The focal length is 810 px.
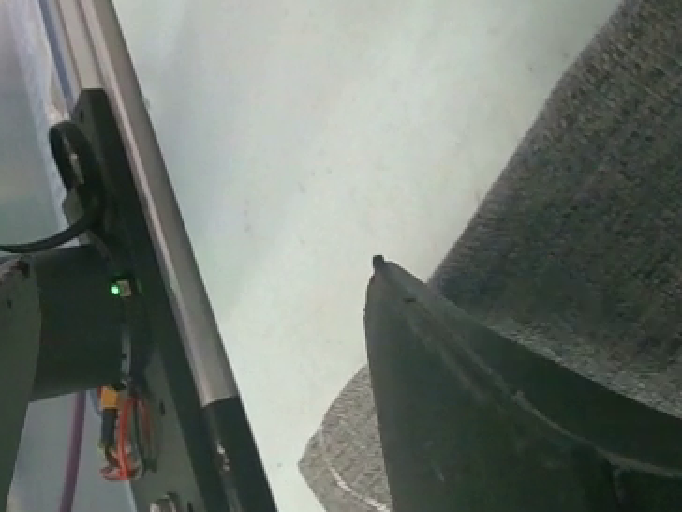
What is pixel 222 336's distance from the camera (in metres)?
0.292

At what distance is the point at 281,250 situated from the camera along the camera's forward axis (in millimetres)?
246

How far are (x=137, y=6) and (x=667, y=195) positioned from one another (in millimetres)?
240

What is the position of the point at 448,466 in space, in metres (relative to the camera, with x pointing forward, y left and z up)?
(0.103, -0.012, -0.025)

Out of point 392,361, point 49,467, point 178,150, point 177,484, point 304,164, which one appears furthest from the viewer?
point 49,467

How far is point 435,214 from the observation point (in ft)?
0.614

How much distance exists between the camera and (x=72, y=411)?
494 millimetres

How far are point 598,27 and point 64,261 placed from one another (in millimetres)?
243

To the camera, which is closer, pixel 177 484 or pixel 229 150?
pixel 229 150

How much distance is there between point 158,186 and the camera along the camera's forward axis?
0.319 meters

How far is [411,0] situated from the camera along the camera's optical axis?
18.2 cm

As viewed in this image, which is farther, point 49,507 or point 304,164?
point 49,507

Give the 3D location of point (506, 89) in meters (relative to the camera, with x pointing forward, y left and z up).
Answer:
(0.164, -0.032, 0.033)

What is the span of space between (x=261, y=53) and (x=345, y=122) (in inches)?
1.87

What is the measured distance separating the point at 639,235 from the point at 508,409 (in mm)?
64

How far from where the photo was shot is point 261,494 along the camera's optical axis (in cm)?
29.5

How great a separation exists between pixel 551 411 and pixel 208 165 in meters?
0.212

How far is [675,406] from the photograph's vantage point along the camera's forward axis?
0.462 ft

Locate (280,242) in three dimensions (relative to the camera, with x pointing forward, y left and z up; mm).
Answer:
(247, 19, 4)

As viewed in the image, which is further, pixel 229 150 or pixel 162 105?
pixel 162 105

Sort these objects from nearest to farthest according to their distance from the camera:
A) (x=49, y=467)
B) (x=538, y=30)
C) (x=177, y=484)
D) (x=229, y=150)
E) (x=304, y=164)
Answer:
(x=538, y=30) → (x=304, y=164) → (x=229, y=150) → (x=177, y=484) → (x=49, y=467)

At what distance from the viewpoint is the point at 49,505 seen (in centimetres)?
58.7

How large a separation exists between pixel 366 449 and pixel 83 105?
23.8 cm
